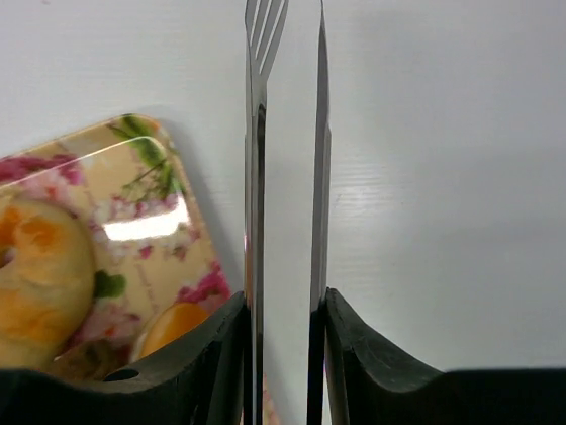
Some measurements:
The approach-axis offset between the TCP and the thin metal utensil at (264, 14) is 7 in.
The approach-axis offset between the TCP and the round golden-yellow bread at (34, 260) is 2 in.
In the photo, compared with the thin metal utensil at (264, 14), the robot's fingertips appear lower.
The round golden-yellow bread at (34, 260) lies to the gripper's left.
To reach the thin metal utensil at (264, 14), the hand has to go left.
